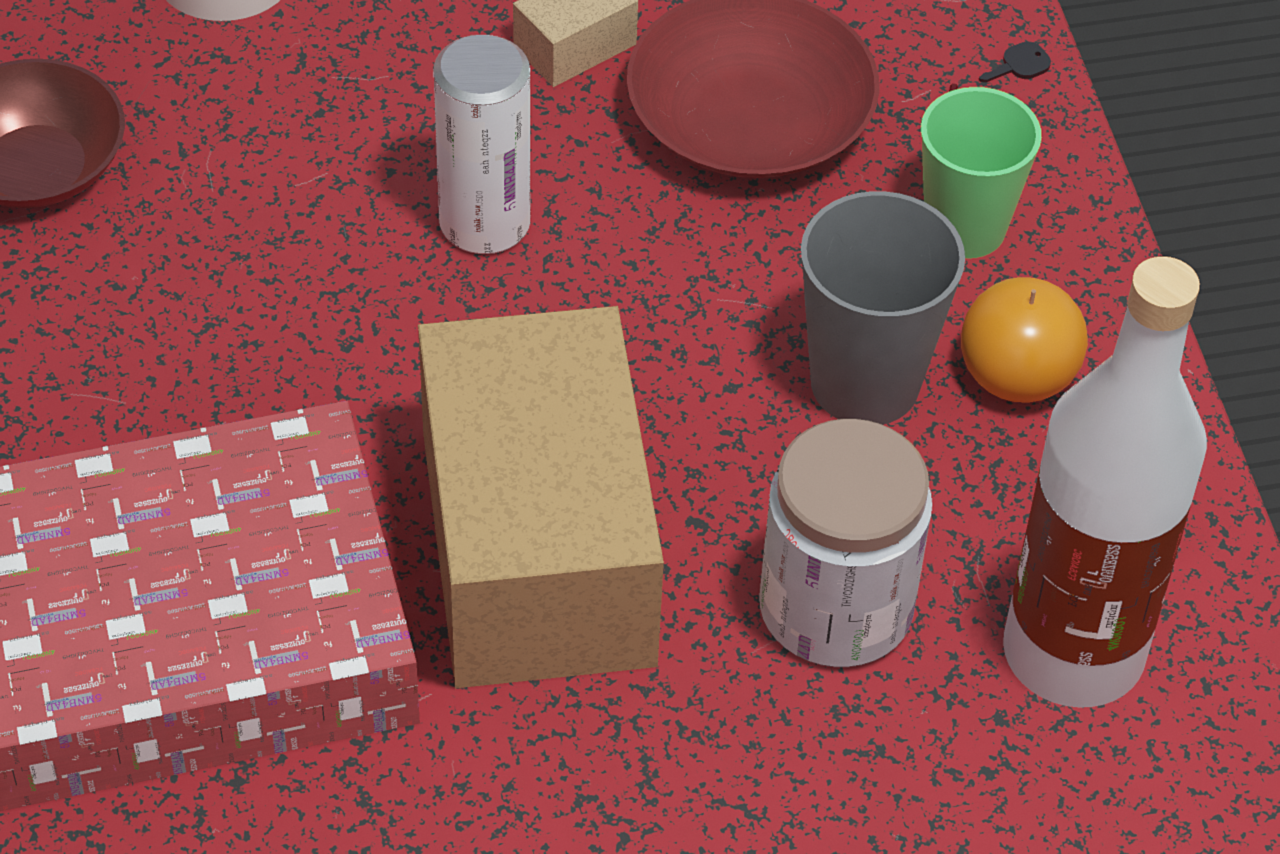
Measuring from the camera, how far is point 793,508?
155.0 centimetres

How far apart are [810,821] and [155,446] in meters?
0.396

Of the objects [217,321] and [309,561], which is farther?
[217,321]

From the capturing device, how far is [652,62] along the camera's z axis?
186.5cm

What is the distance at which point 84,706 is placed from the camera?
5.042ft

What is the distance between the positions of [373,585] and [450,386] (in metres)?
0.113

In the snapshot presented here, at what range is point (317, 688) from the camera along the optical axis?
1.554m

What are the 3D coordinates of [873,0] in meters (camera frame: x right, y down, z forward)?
(0.146, -0.266, 1.934)

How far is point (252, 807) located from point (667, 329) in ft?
1.252

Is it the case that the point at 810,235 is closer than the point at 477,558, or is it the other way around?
the point at 477,558

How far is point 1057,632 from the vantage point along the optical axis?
1576mm

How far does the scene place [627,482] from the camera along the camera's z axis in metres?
1.582

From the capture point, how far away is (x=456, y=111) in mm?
1704

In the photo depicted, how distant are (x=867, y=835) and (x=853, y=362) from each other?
0.264 meters

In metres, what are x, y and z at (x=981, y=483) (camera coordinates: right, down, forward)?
(0.188, 0.031, 1.709)

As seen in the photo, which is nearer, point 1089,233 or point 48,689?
point 48,689

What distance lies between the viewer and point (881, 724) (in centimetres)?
161.2
